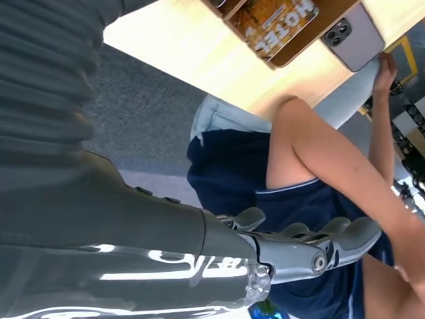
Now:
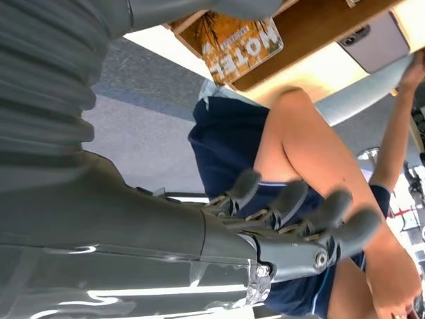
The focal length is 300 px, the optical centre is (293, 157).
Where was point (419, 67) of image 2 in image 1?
[386, 73]
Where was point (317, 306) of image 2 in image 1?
[354, 310]
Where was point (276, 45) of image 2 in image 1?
[311, 14]
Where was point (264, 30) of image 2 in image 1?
[299, 5]
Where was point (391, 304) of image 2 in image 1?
out of view
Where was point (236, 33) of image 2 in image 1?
[274, 14]
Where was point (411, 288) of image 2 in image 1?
out of view
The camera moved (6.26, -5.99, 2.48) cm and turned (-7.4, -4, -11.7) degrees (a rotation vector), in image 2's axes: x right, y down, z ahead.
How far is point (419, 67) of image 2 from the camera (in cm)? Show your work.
Match in image 1: (386, 73)
Lens distortion: small
With the camera's turn undone = (386, 73) rotated by (7.4, 4, 11.7) degrees = (434, 51)
Disparity in y = 51 - 67 = -16 px
Pixels from centre = 51 - 157 = -106 px
Depth = (focal length * move down - pixels from centre * move ahead) / disparity = (300 * (-5.99) - (-106) * 2.48) / (-16) = (-1797 - (-262.88)) / (-16) = -1534.12 / (-16) = 95.9 cm
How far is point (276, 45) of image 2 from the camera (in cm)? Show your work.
Match in image 1: (311, 14)
Lens distortion: small
With the camera's turn undone = (311, 14) rotated by (7.4, 4, 11.7) degrees = (369, -29)
Disparity in x = 369 - 276 = 93 px
Pixels from centre = 369 - 293 = 76 px
Depth = (focal length * move right - pixels from centre * move ahead) / disparity = (300 * 6.26 - 76 * 2.48) / 93 = (1878 - 188.48) / 93 = 1689.52 / 93 = 18.2 cm
